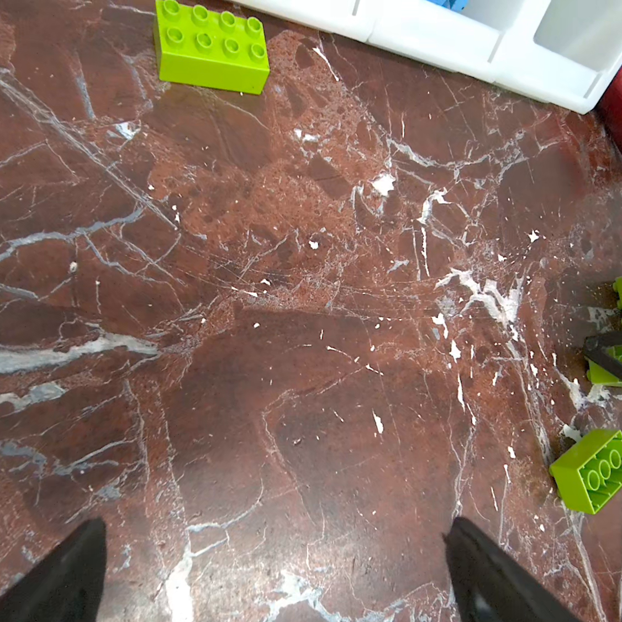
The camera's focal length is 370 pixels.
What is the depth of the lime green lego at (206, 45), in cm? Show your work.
Actual size ≈ 6.5 cm
Endpoints: (154, 38), (267, 54)
Size in the image = √((267 − 154)² + (54 − 38)²) = 114 px
Depth = focal length × actual size ÷ size in the image = 370 × 6.5 ÷ 114 = 21.1 cm
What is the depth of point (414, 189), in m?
0.280
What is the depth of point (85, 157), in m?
0.196
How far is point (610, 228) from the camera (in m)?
0.371
